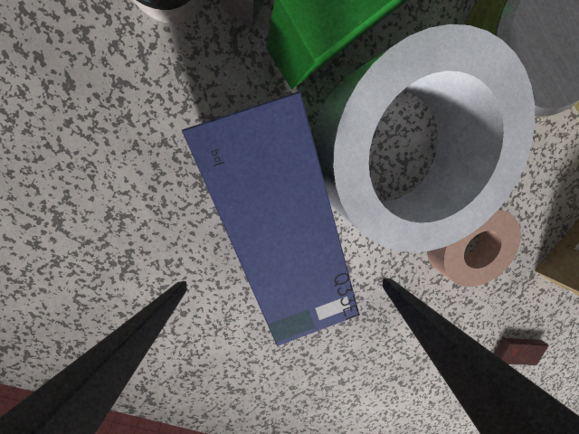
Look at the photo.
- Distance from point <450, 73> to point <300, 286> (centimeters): 13.1
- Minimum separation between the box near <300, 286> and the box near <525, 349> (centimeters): 21.2
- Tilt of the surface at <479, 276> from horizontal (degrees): 0
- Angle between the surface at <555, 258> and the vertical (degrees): 0
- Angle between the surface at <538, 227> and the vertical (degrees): 90
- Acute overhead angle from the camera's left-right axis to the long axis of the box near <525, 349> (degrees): 12
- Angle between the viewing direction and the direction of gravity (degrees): 20
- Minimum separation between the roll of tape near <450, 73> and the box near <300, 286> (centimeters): 0.6
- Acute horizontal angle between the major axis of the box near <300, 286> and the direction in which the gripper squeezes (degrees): 73
